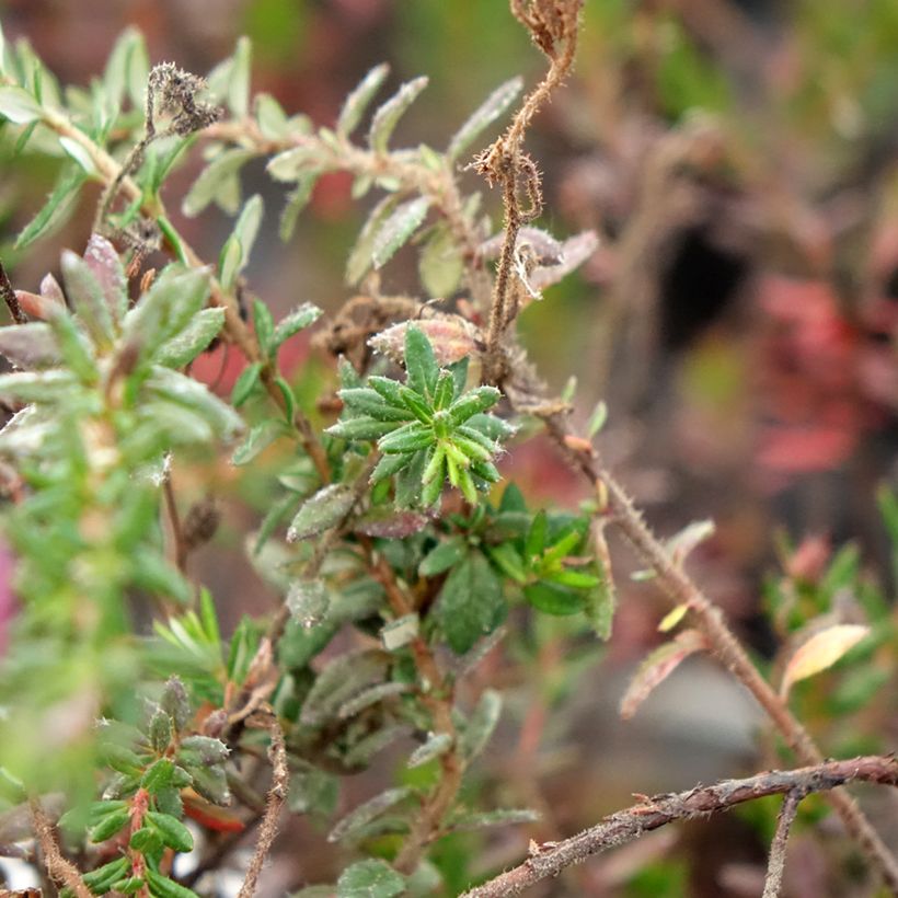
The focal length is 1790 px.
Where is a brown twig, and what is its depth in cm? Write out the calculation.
Position in the image: (196, 262)
Endpoints: (45, 107), (327, 479)
Apparent size = √((327 - 45)² + (479 - 107)²) = 467 px
True size ≈ 4.4 cm
Depth = focal length · true size / apparent size = 1790 · 4.4 / 467 = 16.9 cm
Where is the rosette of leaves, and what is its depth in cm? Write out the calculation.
Position in the image: (425, 426)
Endpoints: (368, 380), (495, 481)
Apparent size = √((495 - 368)² + (481 - 380)²) = 162 px
True size ≈ 1.4 cm
Depth = focal length · true size / apparent size = 1790 · 1.4 / 162 = 15.5 cm
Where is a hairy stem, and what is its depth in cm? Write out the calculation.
Position in the image: (437, 711)
Endpoints: (365, 537), (414, 868)
Apparent size = √((414 - 365)² + (868 - 537)²) = 335 px
True size ≈ 3.3 cm
Depth = focal length · true size / apparent size = 1790 · 3.3 / 335 = 17.6 cm
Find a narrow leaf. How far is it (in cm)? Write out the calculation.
Position in the image: (821, 653)
Endpoints: (780, 687), (867, 626)
Apparent size = √((867 - 780)² + (687 - 626)²) = 106 px
True size ≈ 1.1 cm
Depth = focal length · true size / apparent size = 1790 · 1.1 / 106 = 18.6 cm
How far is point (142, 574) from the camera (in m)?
0.12
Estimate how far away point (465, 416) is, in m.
0.15
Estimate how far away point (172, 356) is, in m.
0.14
